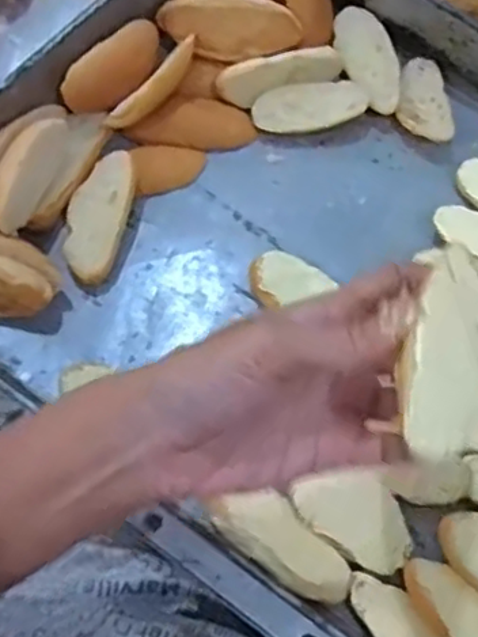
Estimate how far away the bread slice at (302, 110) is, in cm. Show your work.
Opposite edges: (250, 113), (368, 103)
Actual size ≈ 8.2 cm
Apparent size = sqrt((368 - 250)^2 + (113 - 103)^2) = 118 px
Focal length ≈ 760 px
Distance from the camera = focal length * actual size / apparent size = 760 * 8.2 / 118 = 52.8 cm
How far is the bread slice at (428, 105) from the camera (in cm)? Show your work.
Opposite edges: (417, 57), (435, 143)
Actual size ≈ 6.3 cm
Apparent size = sqrt((435 - 417)^2 + (143 - 57)^2) = 88 px
Distance from the camera = focal length * actual size / apparent size = 760 * 6.3 / 88 = 54.4 cm
